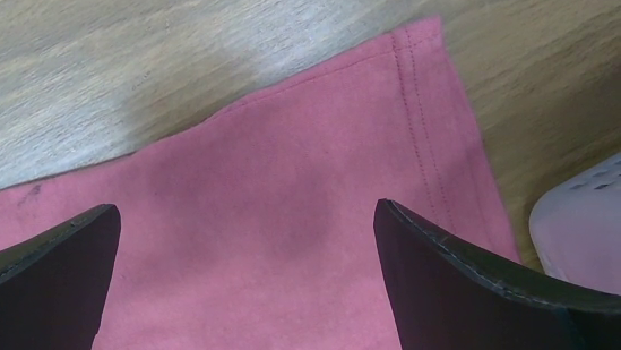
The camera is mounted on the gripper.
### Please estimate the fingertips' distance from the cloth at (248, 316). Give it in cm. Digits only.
7.2

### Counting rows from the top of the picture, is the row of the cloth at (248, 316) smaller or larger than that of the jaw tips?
larger

